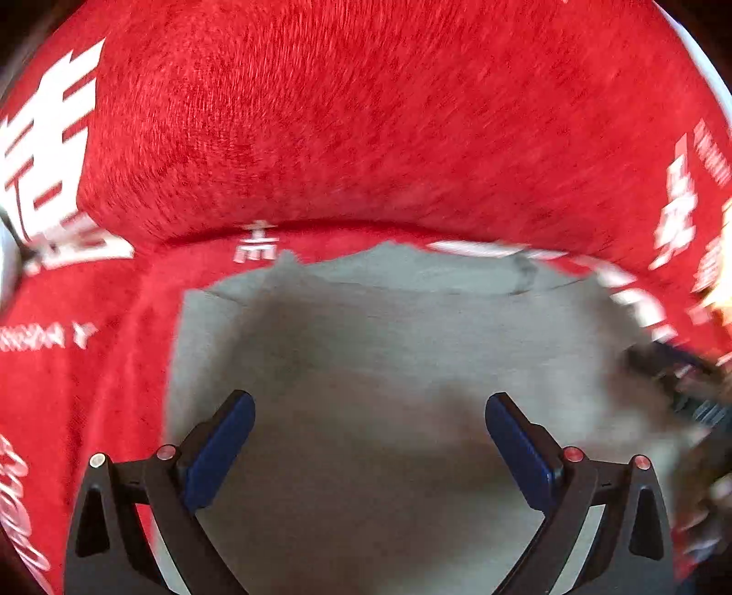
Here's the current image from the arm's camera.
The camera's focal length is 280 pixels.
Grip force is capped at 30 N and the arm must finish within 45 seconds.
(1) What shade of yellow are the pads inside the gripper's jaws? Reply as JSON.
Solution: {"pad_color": "blue", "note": "the pads are not yellow"}
(2) What's the camera depth reading for the point seen at <366, 137>? I need it in metres. Round it. Digits only.
Solution: 0.17
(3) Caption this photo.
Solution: A two-fingered gripper reaches toward a grey-green cloth item in front of red fabric with white markings.
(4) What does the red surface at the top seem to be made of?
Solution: Fuzzy, fleece-like fabric
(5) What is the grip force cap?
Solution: 30 N
